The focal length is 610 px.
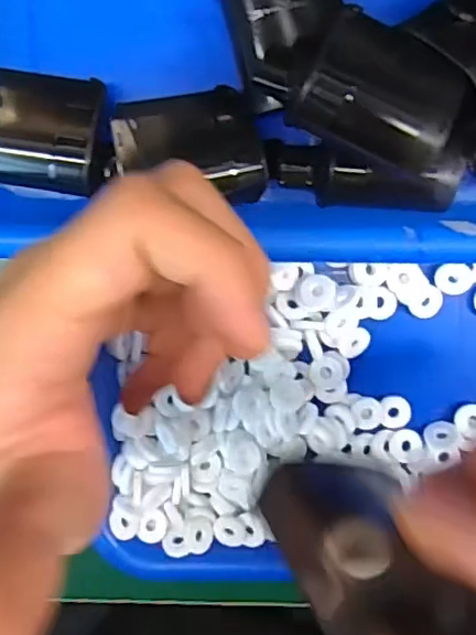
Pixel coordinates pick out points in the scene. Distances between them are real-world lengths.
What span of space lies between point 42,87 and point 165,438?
141 mm

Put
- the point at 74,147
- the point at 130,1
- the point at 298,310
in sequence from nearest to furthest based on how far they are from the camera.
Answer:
the point at 74,147 < the point at 130,1 < the point at 298,310

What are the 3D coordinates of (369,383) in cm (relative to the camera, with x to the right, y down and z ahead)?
(5.3, 2.6, 25.9)

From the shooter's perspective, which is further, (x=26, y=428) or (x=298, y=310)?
(x=298, y=310)

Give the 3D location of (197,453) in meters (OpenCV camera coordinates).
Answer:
(-0.017, 0.055, 0.252)

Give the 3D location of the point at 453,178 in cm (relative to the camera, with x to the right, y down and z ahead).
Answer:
(6.7, -4.4, 19.6)

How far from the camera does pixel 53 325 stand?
5.01 inches

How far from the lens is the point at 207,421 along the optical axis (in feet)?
0.826

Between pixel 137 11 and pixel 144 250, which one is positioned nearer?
pixel 144 250

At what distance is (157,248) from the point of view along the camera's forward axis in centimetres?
12.5

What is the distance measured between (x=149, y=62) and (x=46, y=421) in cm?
14.6

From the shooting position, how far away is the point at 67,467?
5.36 inches

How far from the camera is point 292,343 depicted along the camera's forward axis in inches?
9.70

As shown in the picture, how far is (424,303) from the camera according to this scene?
252 mm

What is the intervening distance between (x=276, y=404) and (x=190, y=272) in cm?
12.8

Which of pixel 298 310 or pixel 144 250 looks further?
pixel 298 310

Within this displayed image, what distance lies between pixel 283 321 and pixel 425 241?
0.224ft

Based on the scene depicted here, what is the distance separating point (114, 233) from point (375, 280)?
0.147 metres

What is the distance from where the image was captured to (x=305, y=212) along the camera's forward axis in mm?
202

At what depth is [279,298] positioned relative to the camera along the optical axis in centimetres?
24.9

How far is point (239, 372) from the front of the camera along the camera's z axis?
0.253m

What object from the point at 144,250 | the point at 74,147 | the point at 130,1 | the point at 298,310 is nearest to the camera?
the point at 144,250

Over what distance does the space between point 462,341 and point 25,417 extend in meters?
0.187
